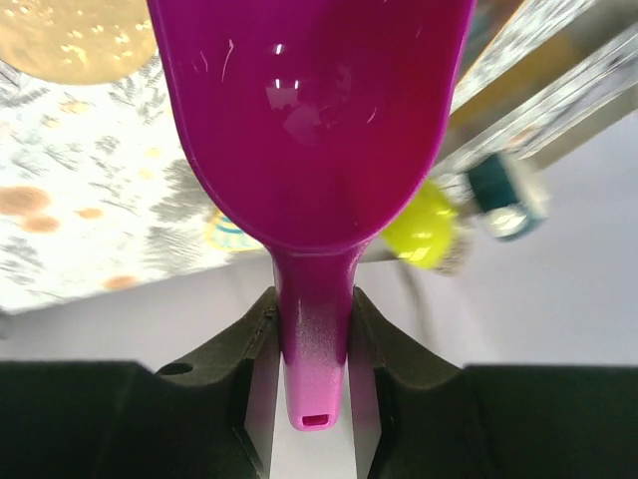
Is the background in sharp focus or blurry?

The background is blurry, especially towards the right side.

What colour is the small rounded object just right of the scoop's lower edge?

It is a bright yellow-green.

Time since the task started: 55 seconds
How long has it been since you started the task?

It has been 55 seconds since the task started.

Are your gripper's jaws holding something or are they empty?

They are holding the scoop by its handle.

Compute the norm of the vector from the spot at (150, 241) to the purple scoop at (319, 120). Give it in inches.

15.4 inches

